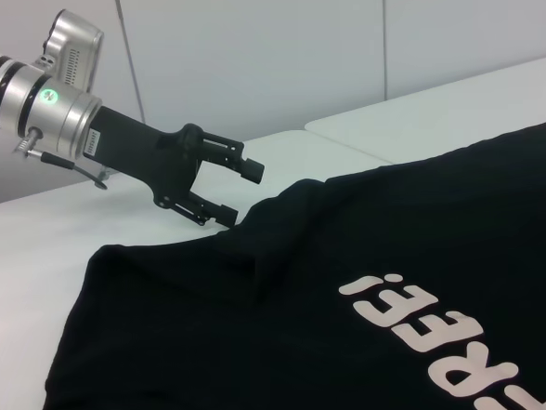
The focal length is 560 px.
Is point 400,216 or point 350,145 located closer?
point 400,216

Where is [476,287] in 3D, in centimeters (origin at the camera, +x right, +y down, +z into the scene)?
(14.5, 5.9, 40.3)

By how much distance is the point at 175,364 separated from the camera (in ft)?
1.18

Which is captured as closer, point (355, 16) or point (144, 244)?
point (144, 244)

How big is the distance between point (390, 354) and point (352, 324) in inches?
1.58

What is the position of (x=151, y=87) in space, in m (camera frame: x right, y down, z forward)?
(-0.167, -0.162, 0.781)

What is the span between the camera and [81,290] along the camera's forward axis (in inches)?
17.92

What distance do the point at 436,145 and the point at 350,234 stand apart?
261 millimetres

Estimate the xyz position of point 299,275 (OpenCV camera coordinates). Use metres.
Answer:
(0.021, 0.056, 0.444)

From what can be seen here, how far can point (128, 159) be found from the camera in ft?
1.65

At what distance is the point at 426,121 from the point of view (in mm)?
792

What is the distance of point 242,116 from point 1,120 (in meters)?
0.42

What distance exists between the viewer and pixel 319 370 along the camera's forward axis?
0.34 metres

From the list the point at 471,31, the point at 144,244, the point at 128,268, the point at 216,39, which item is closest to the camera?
the point at 128,268

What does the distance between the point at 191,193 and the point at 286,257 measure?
0.12 meters

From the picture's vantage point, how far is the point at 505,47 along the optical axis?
1.00 metres

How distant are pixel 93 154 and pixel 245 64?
0.38m

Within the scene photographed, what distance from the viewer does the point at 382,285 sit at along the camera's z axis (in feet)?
1.37

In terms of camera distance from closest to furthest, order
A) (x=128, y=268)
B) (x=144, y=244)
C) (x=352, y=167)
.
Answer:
(x=128, y=268)
(x=144, y=244)
(x=352, y=167)

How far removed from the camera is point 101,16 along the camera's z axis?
72.4 cm

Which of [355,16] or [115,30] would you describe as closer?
[115,30]

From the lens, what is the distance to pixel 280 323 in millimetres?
389

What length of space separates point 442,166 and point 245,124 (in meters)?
0.34
